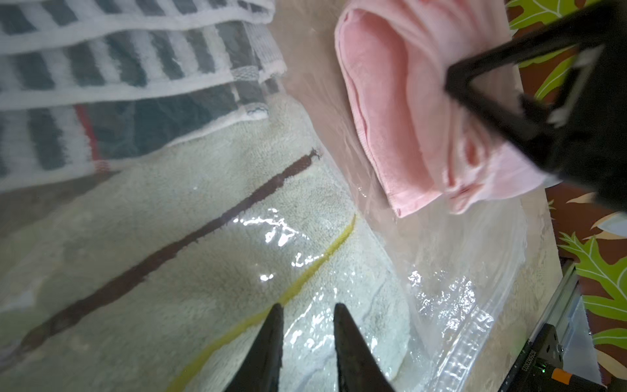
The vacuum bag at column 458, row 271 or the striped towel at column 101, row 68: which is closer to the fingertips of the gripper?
striped towel
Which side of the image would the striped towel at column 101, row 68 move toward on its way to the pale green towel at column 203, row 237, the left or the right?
right
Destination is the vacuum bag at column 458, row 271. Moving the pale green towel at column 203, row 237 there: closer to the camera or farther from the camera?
farther
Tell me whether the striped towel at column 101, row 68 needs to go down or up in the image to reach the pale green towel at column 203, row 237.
down
